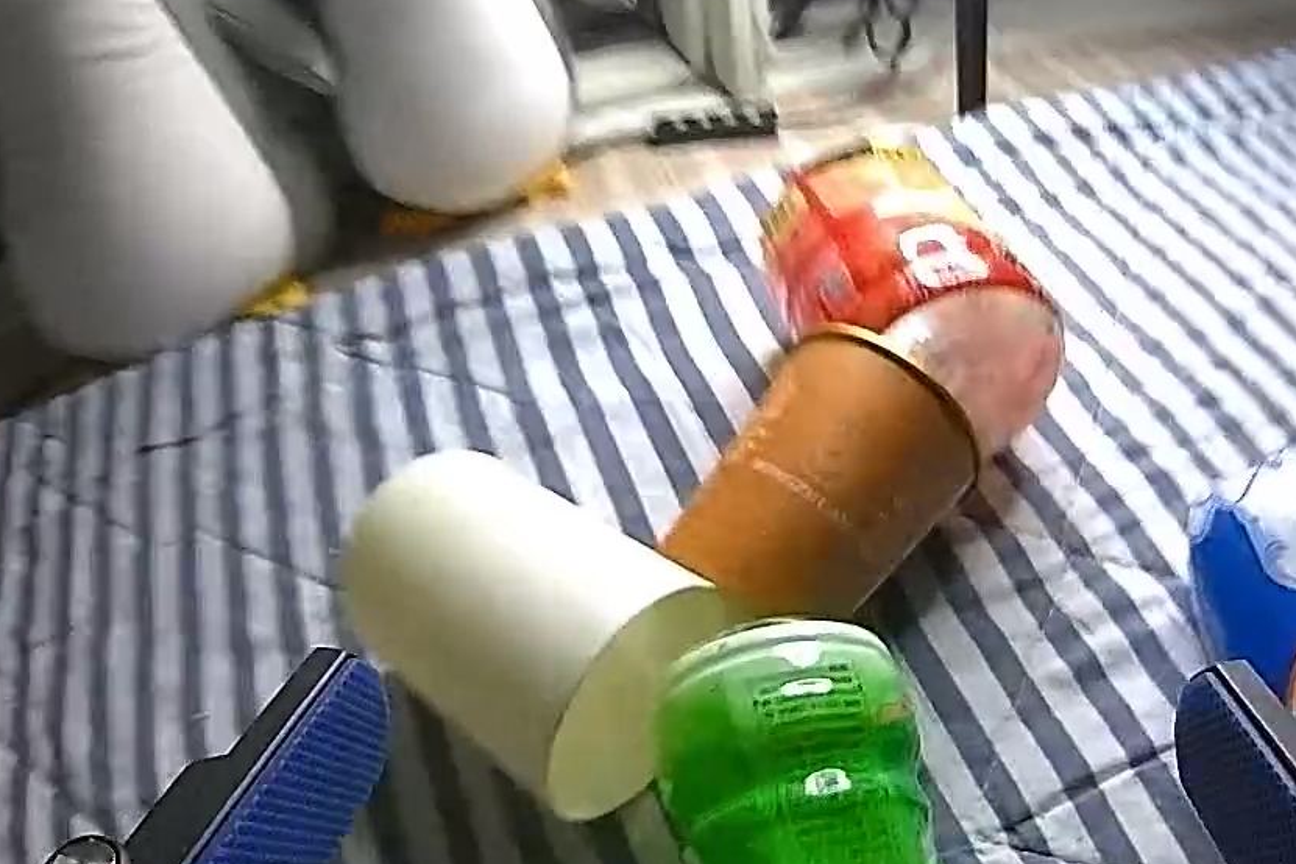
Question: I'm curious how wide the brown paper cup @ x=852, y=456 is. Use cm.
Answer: 6.1 cm.

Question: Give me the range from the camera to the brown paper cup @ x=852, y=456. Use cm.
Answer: 27.0 cm.

